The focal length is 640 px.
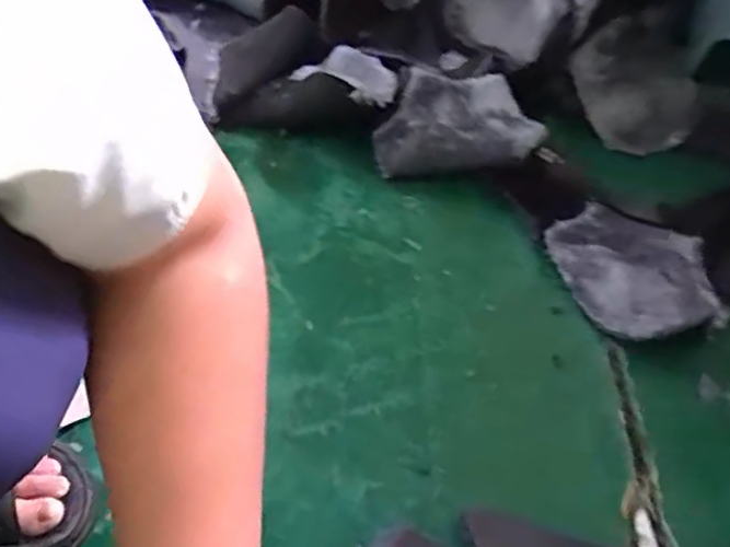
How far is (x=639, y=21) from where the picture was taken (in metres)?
0.786

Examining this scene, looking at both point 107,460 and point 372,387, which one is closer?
point 107,460

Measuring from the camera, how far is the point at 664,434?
604 mm

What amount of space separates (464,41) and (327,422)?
557mm

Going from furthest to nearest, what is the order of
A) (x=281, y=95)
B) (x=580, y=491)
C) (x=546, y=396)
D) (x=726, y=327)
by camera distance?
(x=281, y=95)
(x=726, y=327)
(x=546, y=396)
(x=580, y=491)

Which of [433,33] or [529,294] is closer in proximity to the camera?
[529,294]

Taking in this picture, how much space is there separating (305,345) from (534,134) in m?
0.365

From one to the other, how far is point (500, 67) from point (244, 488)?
0.661 metres

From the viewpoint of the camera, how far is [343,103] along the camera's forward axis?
2.551 ft

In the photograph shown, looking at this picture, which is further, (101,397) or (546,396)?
(546,396)

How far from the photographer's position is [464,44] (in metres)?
0.855

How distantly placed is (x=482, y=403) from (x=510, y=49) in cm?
50.4

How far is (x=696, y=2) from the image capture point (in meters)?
0.784

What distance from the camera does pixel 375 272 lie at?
68.8cm

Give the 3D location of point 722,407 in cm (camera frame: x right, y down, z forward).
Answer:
(32.8, 12.3, 60.1)

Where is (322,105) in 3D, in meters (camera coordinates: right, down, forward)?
(-0.054, -0.212, 0.804)

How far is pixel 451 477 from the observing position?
54.7 centimetres

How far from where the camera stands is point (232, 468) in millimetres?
299

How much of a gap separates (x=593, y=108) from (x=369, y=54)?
0.323 meters

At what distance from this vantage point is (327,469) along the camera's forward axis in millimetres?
546

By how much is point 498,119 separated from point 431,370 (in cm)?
32.3

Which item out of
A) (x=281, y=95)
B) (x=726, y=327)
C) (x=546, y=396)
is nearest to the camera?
(x=546, y=396)

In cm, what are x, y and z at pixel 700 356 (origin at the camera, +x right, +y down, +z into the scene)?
(32.3, 8.0, 63.0)
